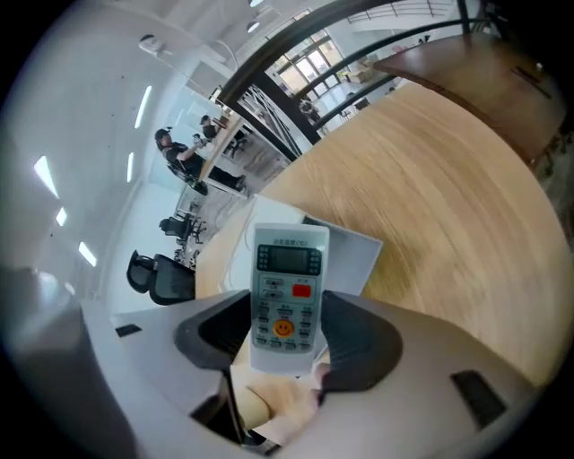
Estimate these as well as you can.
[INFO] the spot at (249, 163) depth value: 2346 mm
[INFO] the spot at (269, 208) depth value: 240 mm
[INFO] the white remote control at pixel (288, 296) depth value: 82 mm
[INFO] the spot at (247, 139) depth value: 2869 mm
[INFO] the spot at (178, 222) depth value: 3059 mm
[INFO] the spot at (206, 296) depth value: 514 mm
